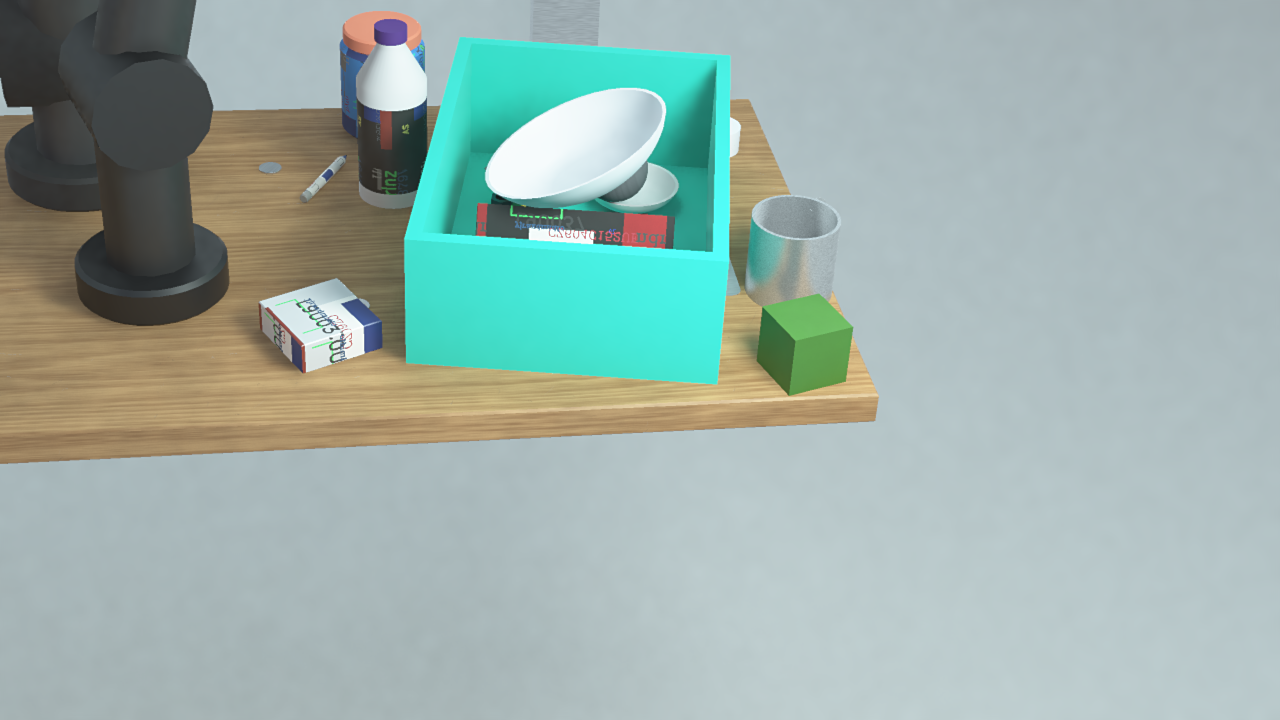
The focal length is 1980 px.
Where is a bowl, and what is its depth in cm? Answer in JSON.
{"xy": [578, 149], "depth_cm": 176.8}
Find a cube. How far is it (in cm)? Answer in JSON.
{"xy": [804, 344], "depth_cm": 161.4}
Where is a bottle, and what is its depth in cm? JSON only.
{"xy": [391, 120], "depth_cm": 180.2}
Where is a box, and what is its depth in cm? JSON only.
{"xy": [575, 226], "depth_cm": 169.2}
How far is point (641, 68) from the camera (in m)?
1.89
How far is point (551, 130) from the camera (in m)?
1.78
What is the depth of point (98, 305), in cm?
166.7
